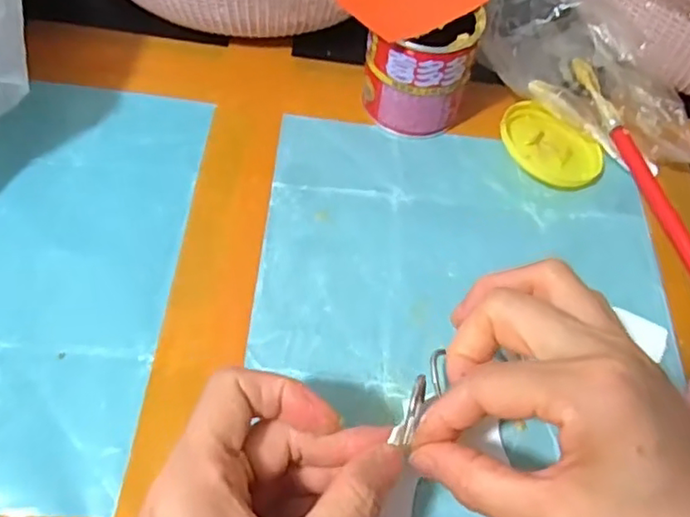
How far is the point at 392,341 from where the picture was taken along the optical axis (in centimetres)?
31.3

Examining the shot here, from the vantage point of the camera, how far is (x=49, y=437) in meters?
0.28

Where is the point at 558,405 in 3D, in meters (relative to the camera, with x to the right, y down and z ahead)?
(0.069, 0.048, 0.200)

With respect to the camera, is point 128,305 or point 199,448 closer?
point 199,448

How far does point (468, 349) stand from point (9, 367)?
0.21 meters

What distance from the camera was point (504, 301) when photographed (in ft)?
0.77

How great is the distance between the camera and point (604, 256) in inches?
13.58

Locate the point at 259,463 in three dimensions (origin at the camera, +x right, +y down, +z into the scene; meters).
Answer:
(-0.031, 0.074, 0.228)

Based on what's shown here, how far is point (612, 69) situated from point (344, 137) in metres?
0.18

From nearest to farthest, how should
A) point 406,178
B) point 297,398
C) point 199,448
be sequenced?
point 199,448, point 297,398, point 406,178

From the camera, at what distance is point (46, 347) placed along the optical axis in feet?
0.97

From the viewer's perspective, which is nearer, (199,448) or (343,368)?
(199,448)

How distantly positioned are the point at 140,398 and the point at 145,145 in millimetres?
154

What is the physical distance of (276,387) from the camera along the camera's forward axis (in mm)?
230

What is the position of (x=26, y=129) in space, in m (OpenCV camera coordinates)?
(-0.183, -0.074, 0.363)

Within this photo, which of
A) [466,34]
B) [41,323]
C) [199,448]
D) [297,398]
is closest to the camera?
[199,448]

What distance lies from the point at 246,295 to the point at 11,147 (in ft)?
0.54

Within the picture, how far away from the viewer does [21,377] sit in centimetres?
28.8

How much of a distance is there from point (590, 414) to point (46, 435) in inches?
8.83

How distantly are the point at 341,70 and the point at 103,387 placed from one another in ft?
0.81

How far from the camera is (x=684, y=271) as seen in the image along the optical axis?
1.130ft

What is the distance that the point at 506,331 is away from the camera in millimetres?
236

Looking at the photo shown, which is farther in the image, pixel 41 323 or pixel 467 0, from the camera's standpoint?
pixel 467 0
